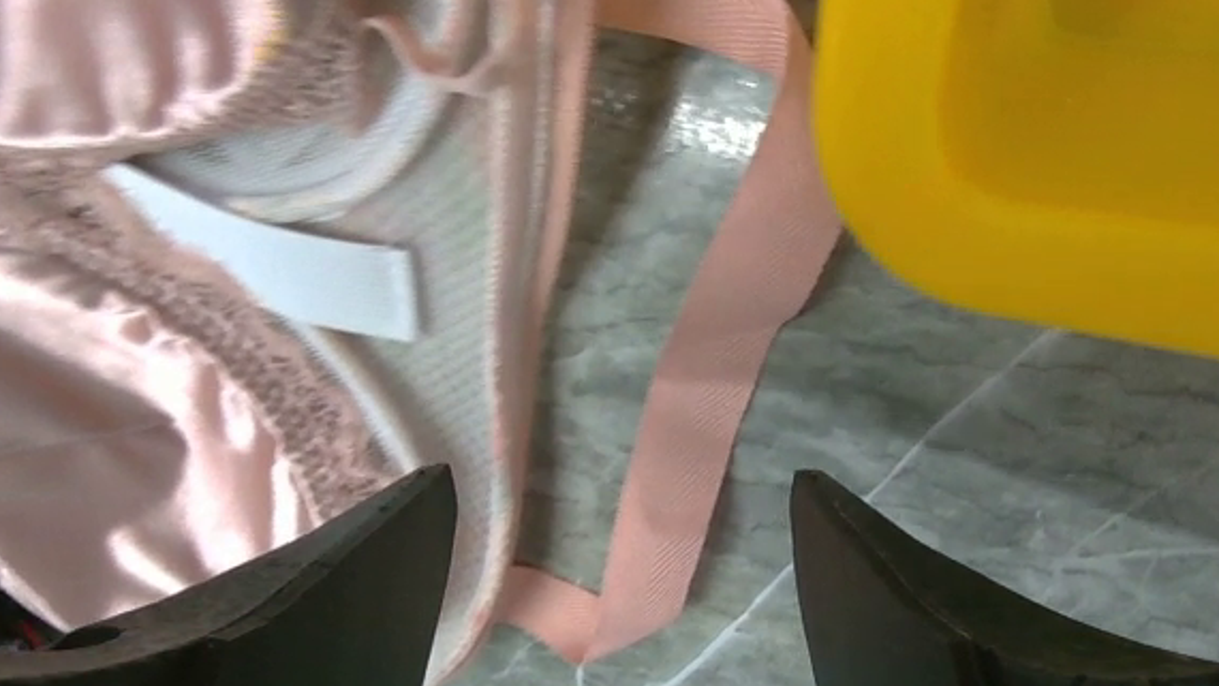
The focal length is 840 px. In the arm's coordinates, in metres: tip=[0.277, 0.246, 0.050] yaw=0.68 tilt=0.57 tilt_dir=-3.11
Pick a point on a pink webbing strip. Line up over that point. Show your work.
Pink webbing strip: at (696, 392)
Going straight down, the gripper lands at: (705, 388)
Gap right in the picture: about -0.003 m
Gap up in the picture: about -0.002 m
Picture right, in the arm's axes = (cos(yaw), sin(yaw)) = (cos(0.68), sin(0.68)) = (0.778, 0.629)
Picture up, in the arm's axes = (-sin(yaw), cos(yaw)) = (-0.629, 0.778)
Move = gap right * picture right + gap up * picture up = -0.003 * (0.778, 0.629) + (-0.002) * (-0.629, 0.778) = (-0.001, -0.003) m
New position = tip + move = (0.277, 0.246) + (-0.001, -0.003) = (0.276, 0.243) m
Distance to move = sqrt((-0.001)^2 + (-0.003)^2) = 0.003 m
Lined up to begin with (within 0.02 m)? 0.003 < 0.02, so yes
